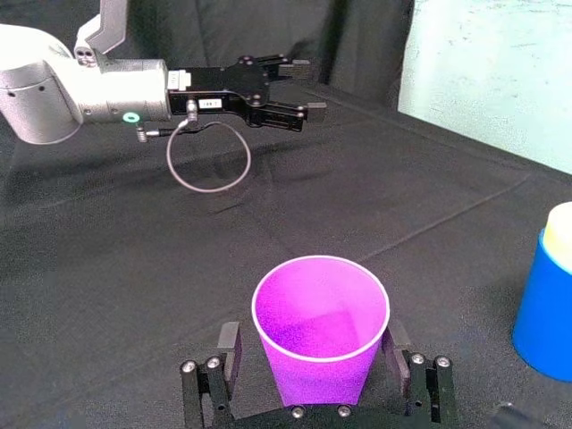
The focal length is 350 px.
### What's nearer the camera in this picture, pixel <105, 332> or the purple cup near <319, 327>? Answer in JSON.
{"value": "purple cup near <319, 327>"}

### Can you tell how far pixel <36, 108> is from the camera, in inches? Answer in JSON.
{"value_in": 11.7}

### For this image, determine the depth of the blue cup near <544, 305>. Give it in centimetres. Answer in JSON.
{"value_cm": 19.1}

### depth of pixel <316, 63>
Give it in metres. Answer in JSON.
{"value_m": 0.809}

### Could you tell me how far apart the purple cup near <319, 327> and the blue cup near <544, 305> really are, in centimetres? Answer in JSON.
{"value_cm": 12.5}

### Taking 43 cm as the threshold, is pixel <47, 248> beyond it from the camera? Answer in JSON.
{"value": false}

